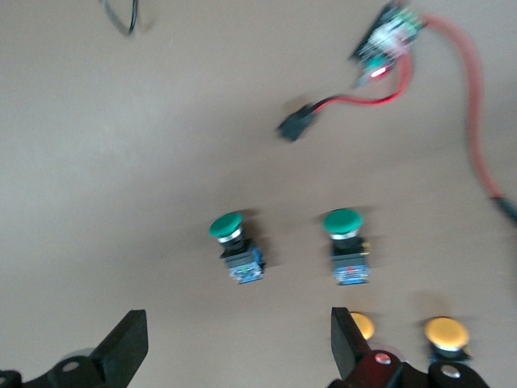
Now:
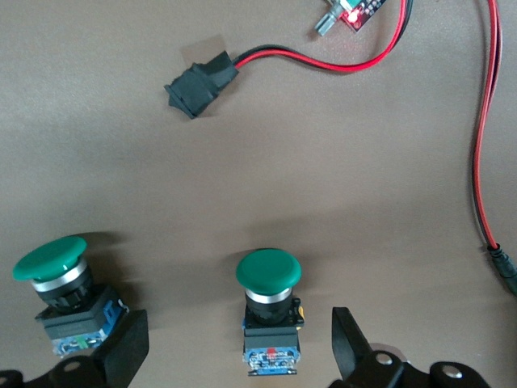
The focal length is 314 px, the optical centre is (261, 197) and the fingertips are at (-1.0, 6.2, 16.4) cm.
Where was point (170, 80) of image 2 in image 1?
[278, 124]
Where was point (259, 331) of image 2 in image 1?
[340, 257]
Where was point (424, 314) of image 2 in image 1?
[451, 245]
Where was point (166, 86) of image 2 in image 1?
[276, 128]
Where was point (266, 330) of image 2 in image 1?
[344, 256]
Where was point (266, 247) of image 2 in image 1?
[340, 208]
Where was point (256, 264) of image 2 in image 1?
[334, 218]
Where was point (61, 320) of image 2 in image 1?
[233, 257]
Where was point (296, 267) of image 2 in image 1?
[358, 218]
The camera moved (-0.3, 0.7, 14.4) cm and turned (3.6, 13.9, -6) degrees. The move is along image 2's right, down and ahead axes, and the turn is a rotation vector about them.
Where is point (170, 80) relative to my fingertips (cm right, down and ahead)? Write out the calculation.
Same point in image 1: (278, 124)
Lens distortion: small
Without the rotation = (278, 124) rotated by (-3.6, -13.9, 6) degrees = (208, 142)
Parallax in y = 142 - 80 = 62 px
Pixels from centre = 142 - 197 = -55 px
Depth = (focal length * move down - pixels from centre * move ahead) / parallax = (314 * 0.7 - (-55) * 14.4) / 62 = (219.8 - (-792)) / 62 = 1011.8 / 62 = 16.3 cm
Right of the camera = (x - centre x) * depth / focal length = (170 - 261) * 16.3 / 314 = -4.7 cm
Down from the camera = (y - centre y) * depth / focal length = (80 - 197) * 16.3 / 314 = -6.1 cm
From the fingertips = (right, down, depth) - fingertips = (-4.7, -6.1, 16.3) - (-1.0, 6.2, 16.4) = (-3.7, -12.3, -0.1) cm
Between the fingers? no
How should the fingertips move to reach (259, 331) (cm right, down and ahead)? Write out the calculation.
Same point in image 1: (340, 257)
Lens distortion: small
Without the rotation = (340, 257) rotated by (-3.6, -13.9, 6) degrees = (255, 280)
Parallax in y = 280 - 331 = -51 px
Pixels from centre = 280 - 197 = 83 px
Depth = (focal length * move down - pixels from centre * move ahead) / parallax = (314 * 0.7 - 83 * 14.4) / (-51) = (219.8 - 1195.2) / (-51) = -975.4 / (-51) = 19.1 cm
Right of the camera = (x - centre x) * depth / focal length = (259 - 261) * 19.1 / 314 = -0.1 cm
Down from the camera = (y - centre y) * depth / focal length = (331 - 197) * 19.1 / 314 = 8.2 cm
From the fingertips = (right, down, depth) - fingertips = (-0.1, 8.2, 19.1) - (-1.0, 6.2, 16.4) = (0.9, 2.0, 2.7) cm
Between the fingers? no
